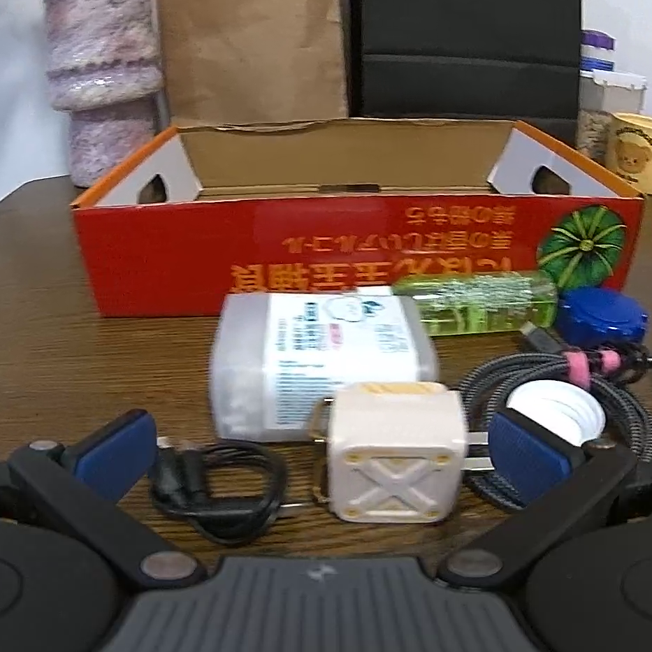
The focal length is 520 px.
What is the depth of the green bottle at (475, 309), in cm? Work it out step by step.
Actual size ≈ 3.0 cm
Edge pixels: (474, 275), (476, 332)
Apparent size = √((476 − 474)² + (332 − 275)²) = 57 px
Depth = focal length × actual size ÷ apparent size = 520 × 3.0 ÷ 57 = 27.4 cm
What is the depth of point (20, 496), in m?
0.080
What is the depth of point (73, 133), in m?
0.525
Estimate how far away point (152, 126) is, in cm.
56.7
